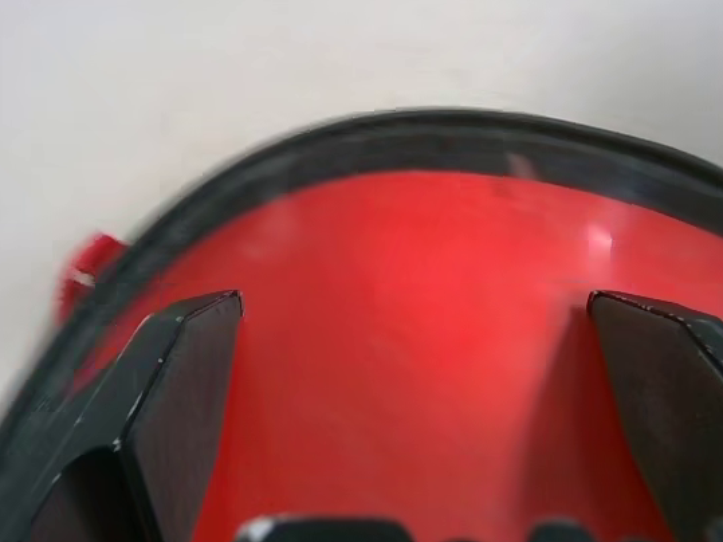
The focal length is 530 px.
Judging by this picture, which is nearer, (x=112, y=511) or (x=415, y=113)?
(x=112, y=511)

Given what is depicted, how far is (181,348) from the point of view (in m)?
0.072

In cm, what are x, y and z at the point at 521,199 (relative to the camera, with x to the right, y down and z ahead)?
(3.7, -1.7, 12.3)

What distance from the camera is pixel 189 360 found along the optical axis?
75 mm

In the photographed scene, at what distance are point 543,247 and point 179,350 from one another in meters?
0.080

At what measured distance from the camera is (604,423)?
93mm

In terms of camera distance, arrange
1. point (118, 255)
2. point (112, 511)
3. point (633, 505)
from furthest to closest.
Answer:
point (118, 255) > point (633, 505) > point (112, 511)

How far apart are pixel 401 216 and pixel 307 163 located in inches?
1.10

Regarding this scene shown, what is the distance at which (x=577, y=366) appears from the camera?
0.099 meters

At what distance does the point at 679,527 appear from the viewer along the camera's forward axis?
72 millimetres

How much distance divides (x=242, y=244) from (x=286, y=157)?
27mm

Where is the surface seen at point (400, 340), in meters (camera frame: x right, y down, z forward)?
(0.008, 0.014, 0.104)

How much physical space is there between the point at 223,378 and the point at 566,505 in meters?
0.061

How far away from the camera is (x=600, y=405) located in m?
0.094

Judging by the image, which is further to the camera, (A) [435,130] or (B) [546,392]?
(A) [435,130]

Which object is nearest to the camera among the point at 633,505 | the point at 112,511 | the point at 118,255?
the point at 112,511

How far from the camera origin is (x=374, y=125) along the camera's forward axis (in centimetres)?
13.7

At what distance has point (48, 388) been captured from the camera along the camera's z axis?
3.98 inches

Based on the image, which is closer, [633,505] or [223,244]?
[633,505]

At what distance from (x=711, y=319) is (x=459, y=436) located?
45mm

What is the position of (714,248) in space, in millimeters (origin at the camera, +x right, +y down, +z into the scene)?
(79, -5, 115)

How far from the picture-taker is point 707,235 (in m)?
0.117

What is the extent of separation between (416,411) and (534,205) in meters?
0.057
